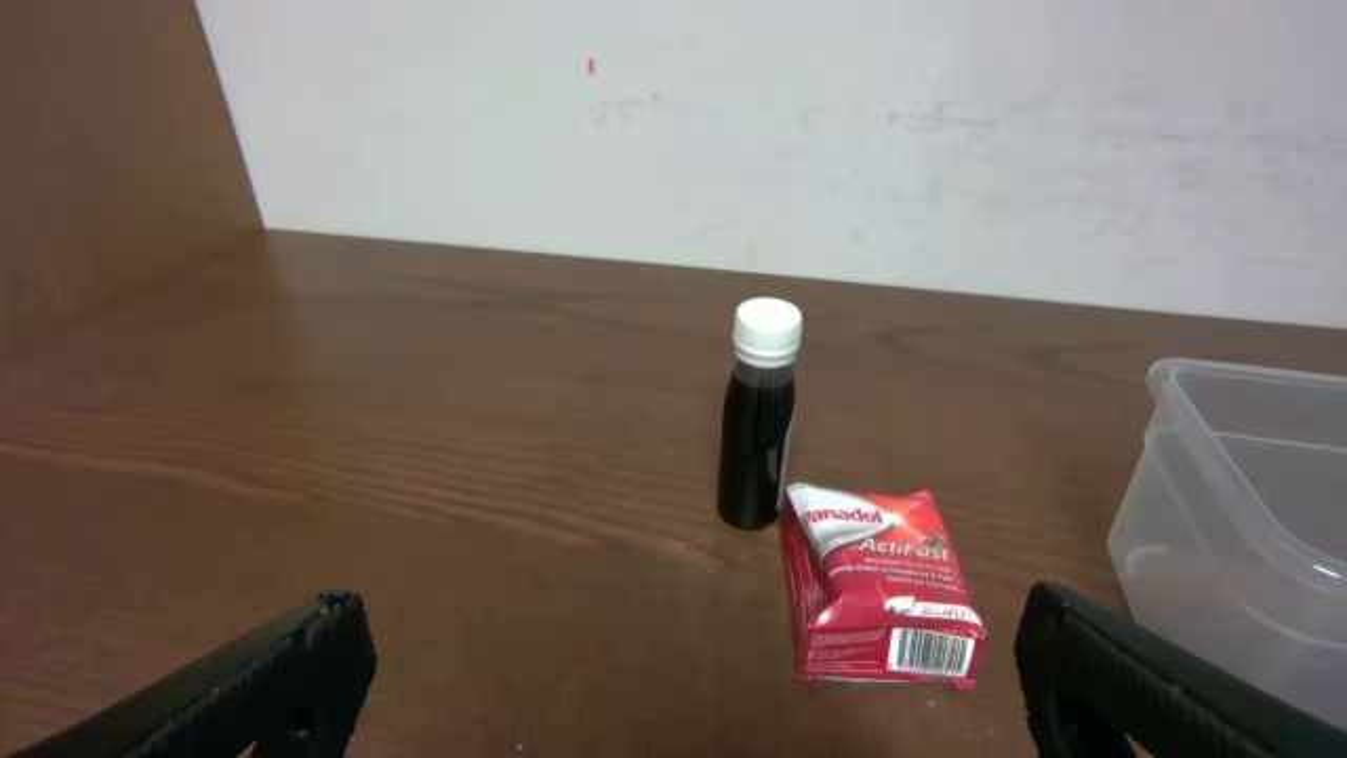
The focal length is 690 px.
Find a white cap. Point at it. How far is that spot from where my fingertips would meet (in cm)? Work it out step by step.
Where the fingertips would meet: at (671, 623), depth: about 9.5 cm
White cap: at (769, 318), depth: about 30.0 cm
Forward = object depth - fingertip depth = 30.0 - 9.5 = 20.5 cm
Right of the fingertips: about 4.1 cm
Down from the fingertips: about -6.1 cm
Total distance = sqrt(forward^2 + right^2 + down^2) = sqrt(20.5^2 + 4.1^2 + (-6.1)^2) = 21.8 cm
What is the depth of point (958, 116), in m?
0.516
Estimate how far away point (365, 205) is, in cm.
66.0
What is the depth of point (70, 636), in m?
0.284
